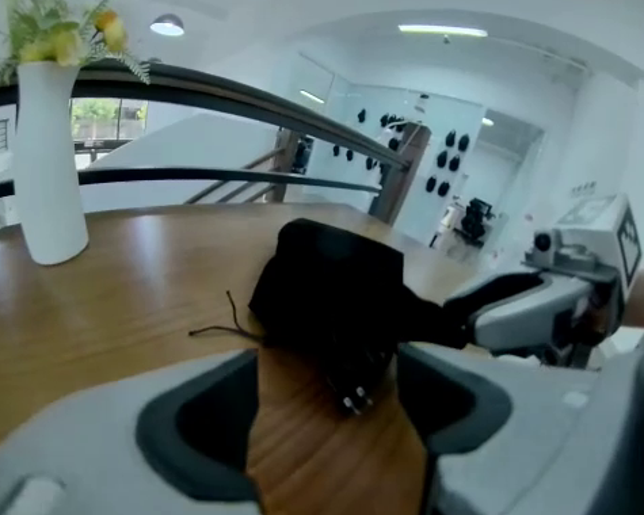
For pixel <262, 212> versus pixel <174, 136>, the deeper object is pixel <174, 136>.
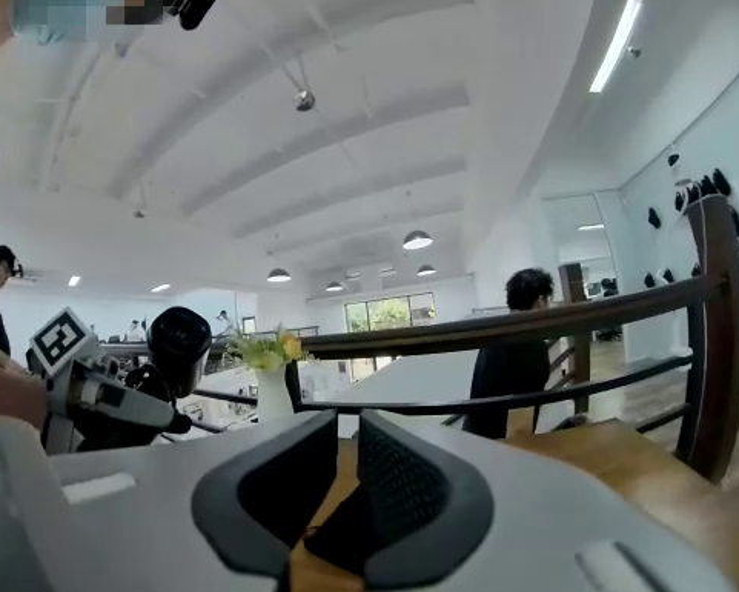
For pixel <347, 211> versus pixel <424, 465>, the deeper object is pixel <347, 211>.
